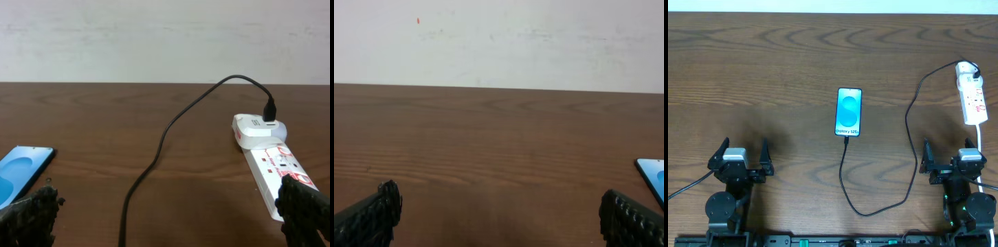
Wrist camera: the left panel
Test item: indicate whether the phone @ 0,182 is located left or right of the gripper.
left
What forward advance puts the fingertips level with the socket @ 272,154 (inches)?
7.8 inches
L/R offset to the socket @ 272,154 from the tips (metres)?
0.159 metres to the right
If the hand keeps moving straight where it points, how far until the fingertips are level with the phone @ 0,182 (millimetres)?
167 millimetres
